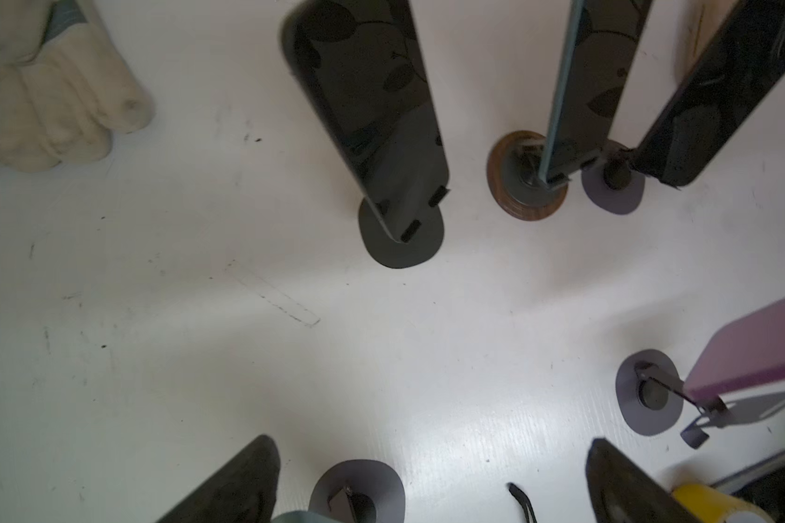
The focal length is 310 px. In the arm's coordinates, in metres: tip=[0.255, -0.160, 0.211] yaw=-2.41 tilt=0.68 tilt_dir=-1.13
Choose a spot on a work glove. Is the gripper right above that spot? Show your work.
Work glove: at (65, 94)
Where the gripper would land: (383, 377)
Offset right in the image ≈ -0.260 m
Offset up in the image ≈ 0.216 m
Image right, in the arm's axes = (cos(yaw), sin(yaw)) = (cos(-2.41), sin(-2.41)) = (-0.744, -0.668)
Image up, in the arm's axes = (-sin(yaw), cos(yaw)) = (0.668, -0.744)
Move = offset right × image right + offset up × image up = -0.260 × (-0.744, -0.668) + 0.216 × (0.668, -0.744) = (0.338, 0.013) m
Target = tip + move = (0.255, -0.160) + (0.338, 0.013) = (0.593, -0.147) m
Distance to move = √(0.338² + 0.013²) = 0.338 m
Lined up (within 0.02 m)? 0.338 ≥ 0.02, so no
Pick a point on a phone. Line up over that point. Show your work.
Phone: at (351, 51)
Where the gripper would land: (383, 377)
Offset right in the image ≈ -0.031 m
Offset up in the image ≈ 0.154 m
Image right, in the arm's axes = (cos(yaw), sin(yaw)) = (cos(-2.41), sin(-2.41)) = (-0.744, -0.668)
Image up, in the arm's axes = (-sin(yaw), cos(yaw)) = (0.668, -0.744)
Move = offset right × image right + offset up × image up = -0.031 × (-0.744, -0.668) + 0.154 × (0.668, -0.744) = (0.126, -0.094) m
Target = tip + move = (0.255, -0.160) + (0.126, -0.094) = (0.381, -0.254) m
Distance to move = √(0.126² + (-0.094)²) = 0.157 m
Already lined up (within 0.02 m)? 0.157 ≥ 0.02, so no
